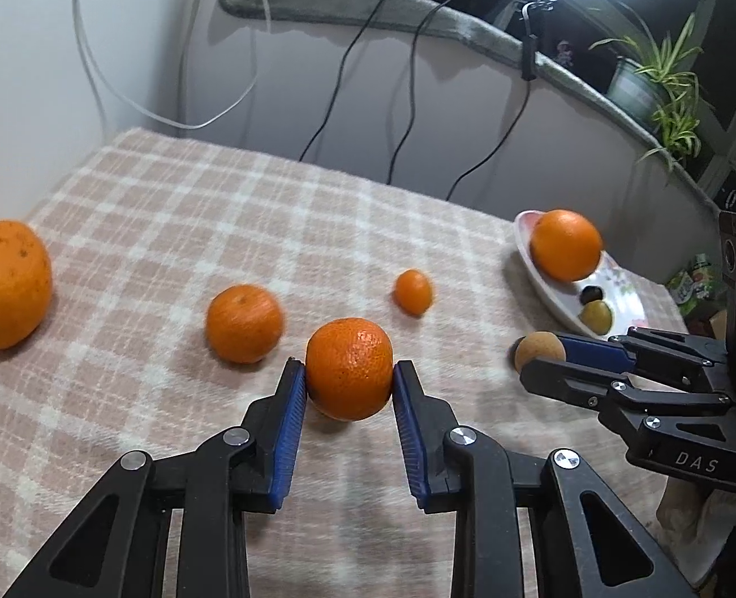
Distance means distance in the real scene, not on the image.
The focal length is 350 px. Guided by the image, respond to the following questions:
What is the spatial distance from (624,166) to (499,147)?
0.271 m

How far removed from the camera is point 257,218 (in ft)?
0.774

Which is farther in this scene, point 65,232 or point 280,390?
point 65,232

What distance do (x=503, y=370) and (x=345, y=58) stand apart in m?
0.409

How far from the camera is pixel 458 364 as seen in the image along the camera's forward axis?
0.210 m

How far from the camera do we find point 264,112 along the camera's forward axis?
0.425 metres

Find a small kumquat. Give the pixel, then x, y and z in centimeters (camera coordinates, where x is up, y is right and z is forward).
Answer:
(413, 291), at (0.5, 2.8, 21.7)

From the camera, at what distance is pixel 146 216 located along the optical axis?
0.203 metres

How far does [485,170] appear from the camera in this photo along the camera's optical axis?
0.503 metres

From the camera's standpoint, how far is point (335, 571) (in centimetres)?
11.2

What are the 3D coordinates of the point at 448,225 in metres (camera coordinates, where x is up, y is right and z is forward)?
(0.068, 0.075, 0.313)

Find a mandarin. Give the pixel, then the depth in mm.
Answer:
(349, 367), 110 mm

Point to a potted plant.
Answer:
(655, 86)

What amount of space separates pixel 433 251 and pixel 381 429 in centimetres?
15.9

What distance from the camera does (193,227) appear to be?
0.211 meters

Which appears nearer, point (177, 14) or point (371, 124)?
point (177, 14)

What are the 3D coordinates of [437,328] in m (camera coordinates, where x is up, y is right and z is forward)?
(-0.020, 0.045, 0.224)

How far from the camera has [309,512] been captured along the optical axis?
12.7 cm

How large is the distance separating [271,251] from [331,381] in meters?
0.135

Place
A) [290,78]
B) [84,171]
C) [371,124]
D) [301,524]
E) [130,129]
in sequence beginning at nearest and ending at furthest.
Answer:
[301,524]
[84,171]
[130,129]
[290,78]
[371,124]
